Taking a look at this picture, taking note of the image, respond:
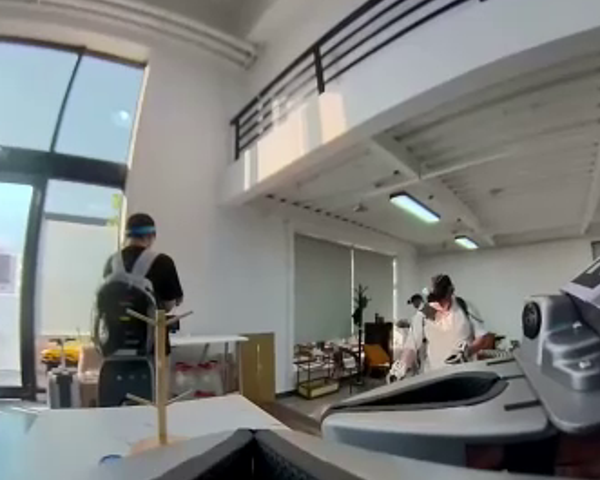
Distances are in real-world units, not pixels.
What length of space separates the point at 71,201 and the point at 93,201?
0.25 m

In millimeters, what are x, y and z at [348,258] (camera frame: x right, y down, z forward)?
(943, 335, 5284)

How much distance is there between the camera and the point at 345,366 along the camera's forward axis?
442.2cm

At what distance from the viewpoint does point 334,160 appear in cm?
300.8

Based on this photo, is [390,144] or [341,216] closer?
[390,144]

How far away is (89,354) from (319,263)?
367.1 centimetres

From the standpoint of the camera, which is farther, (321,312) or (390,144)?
(321,312)

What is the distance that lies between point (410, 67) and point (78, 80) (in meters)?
3.71

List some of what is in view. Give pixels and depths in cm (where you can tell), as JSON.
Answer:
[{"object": "backpack", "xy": [127, 312]}, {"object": "mug tree", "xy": [160, 375], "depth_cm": 48.7}]

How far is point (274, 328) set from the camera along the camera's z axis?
3693mm

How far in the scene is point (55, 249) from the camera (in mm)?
2238

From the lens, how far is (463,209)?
402.2 cm

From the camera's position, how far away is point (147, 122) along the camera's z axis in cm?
302.9

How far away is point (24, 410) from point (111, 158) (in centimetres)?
293.9

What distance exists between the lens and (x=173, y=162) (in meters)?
3.16

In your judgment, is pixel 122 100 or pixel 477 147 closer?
pixel 477 147

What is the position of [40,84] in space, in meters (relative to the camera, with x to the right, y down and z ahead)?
(-3.004, -2.096, 2.298)

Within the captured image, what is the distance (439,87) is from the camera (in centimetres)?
157.4
